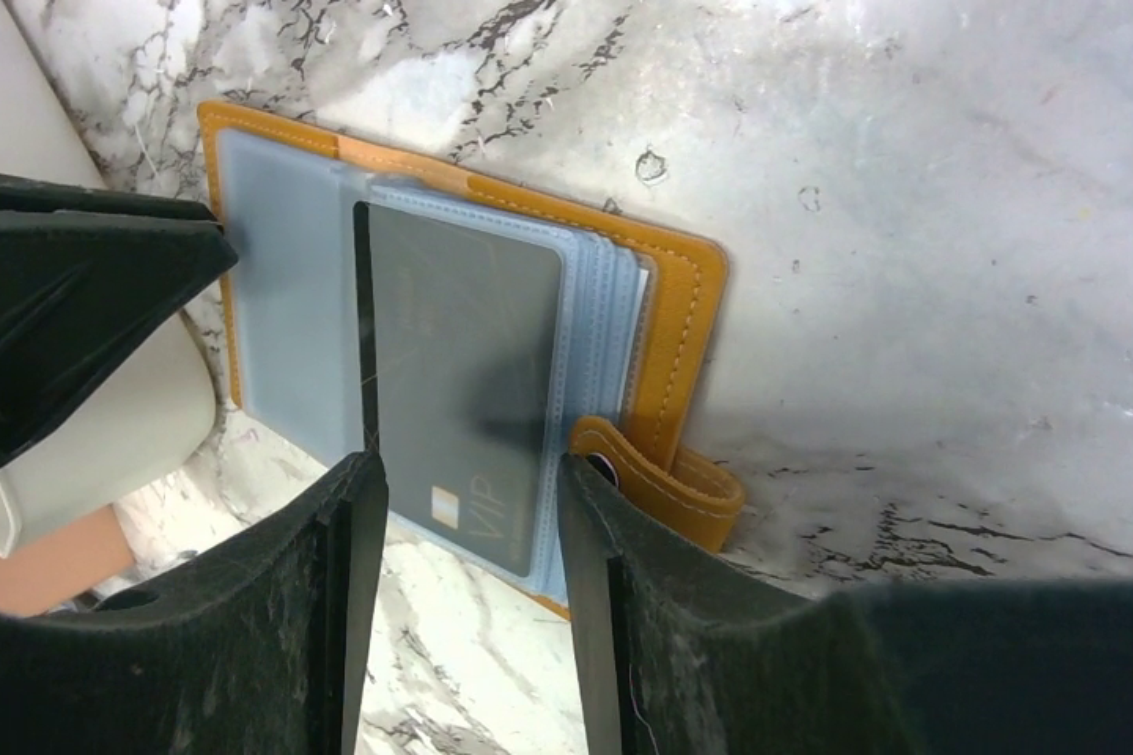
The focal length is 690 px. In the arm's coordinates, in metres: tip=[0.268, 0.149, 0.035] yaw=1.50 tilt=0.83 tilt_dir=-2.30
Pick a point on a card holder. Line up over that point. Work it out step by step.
Card holder: pixel (677, 486)
Going straight down, the gripper lands at: (509, 444)
Error right in the image ≈ 0.041 m
Error up in the image ≈ 0.004 m
Image right, in the arm's axes = (cos(yaw), sin(yaw)) = (cos(1.50), sin(1.50)) = (0.071, 0.997)
Image up, in the arm's axes = (-sin(yaw), cos(yaw)) = (-0.997, 0.071)
Move = error right × image right + error up × image up = 0.041 × (0.071, 0.997) + 0.004 × (-0.997, 0.071) = (-0.001, 0.041) m
Target = tip + move = (0.268, 0.149) + (-0.001, 0.041) = (0.267, 0.190) m
Distance to move = √((-0.001)² + 0.041²) = 0.041 m
Already lined up (within 0.02 m)? 0.041 ≥ 0.02, so no
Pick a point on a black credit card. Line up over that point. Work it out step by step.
Black credit card: pixel (458, 283)
Going straight down, the gripper lands at: (509, 444)
Error right in the image ≈ -0.014 m
Error up in the image ≈ 0.036 m
Image right, in the arm's axes = (cos(yaw), sin(yaw)) = (cos(1.50), sin(1.50)) = (0.071, 0.997)
Image up, in the arm's axes = (-sin(yaw), cos(yaw)) = (-0.997, 0.071)
Move = error right × image right + error up × image up = -0.014 × (0.071, 0.997) + 0.036 × (-0.997, 0.071) = (-0.037, -0.011) m
Target = tip + move = (0.268, 0.149) + (-0.037, -0.011) = (0.231, 0.138) m
Distance to move = √((-0.037)² + (-0.011)²) = 0.039 m
Already lined up (within 0.02 m)? 0.039 ≥ 0.02, so no
